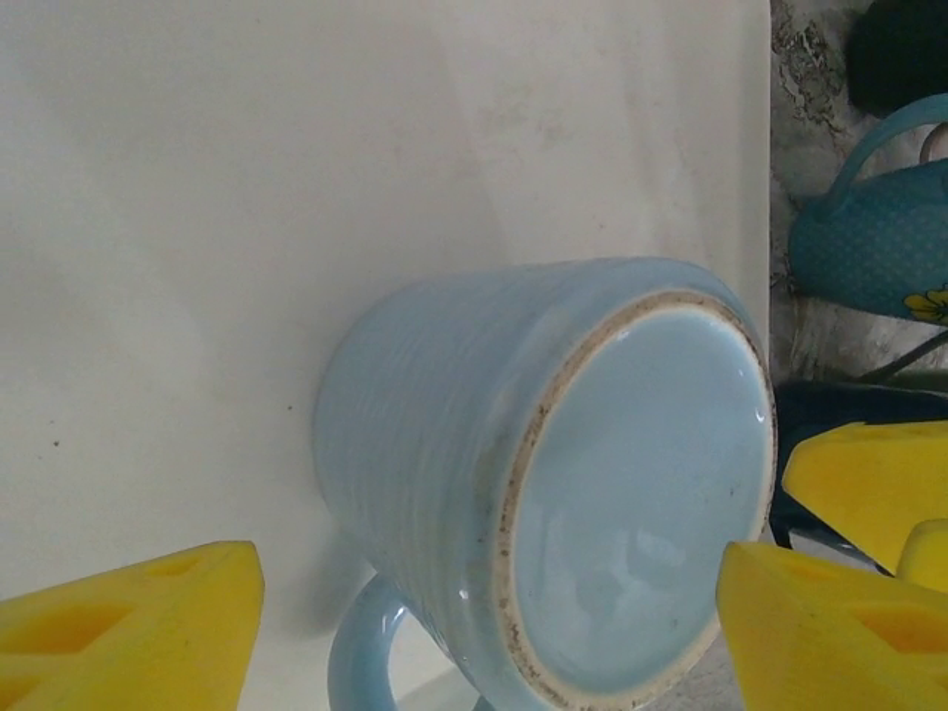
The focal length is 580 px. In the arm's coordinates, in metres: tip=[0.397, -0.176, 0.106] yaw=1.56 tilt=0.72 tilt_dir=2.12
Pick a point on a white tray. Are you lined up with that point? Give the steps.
White tray: at (231, 171)
Going straight down, the gripper lands at: (466, 560)
Gap right in the image ≈ -0.018 m
Gap up in the image ≈ 0.077 m
Image right, in the arm's axes = (cos(yaw), sin(yaw)) = (cos(1.56), sin(1.56)) = (0.011, 1.000)
Image up, in the arm's axes = (-sin(yaw), cos(yaw)) = (-1.000, 0.011)
Move = gap right × image right + gap up × image up = -0.018 × (0.011, 1.000) + 0.077 × (-1.000, 0.011) = (-0.077, -0.017) m
New position = tip + move = (0.397, -0.176) + (-0.077, -0.017) = (0.320, -0.193) m
Length of the move = √((-0.077)² + (-0.017)²) = 0.079 m
Lined up (within 0.02 m)? 0.079 ≥ 0.02, so no
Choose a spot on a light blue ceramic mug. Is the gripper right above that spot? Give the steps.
Light blue ceramic mug: at (544, 437)
Going straight down, the gripper lands at: (466, 560)
Gap right in the image ≈ 0.012 m
Gap up in the image ≈ 0.021 m
Image right, in the arm's axes = (cos(yaw), sin(yaw)) = (cos(1.56), sin(1.56)) = (0.011, 1.000)
Image up, in the arm's axes = (-sin(yaw), cos(yaw)) = (-1.000, 0.011)
Move = gap right × image right + gap up × image up = 0.012 × (0.011, 1.000) + 0.021 × (-1.000, 0.011) = (-0.021, 0.012) m
New position = tip + move = (0.397, -0.176) + (-0.021, 0.012) = (0.376, -0.164) m
Length of the move = √((-0.021)² + 0.012²) = 0.024 m
Lined up (within 0.02 m)? 0.024 ≥ 0.02, so no
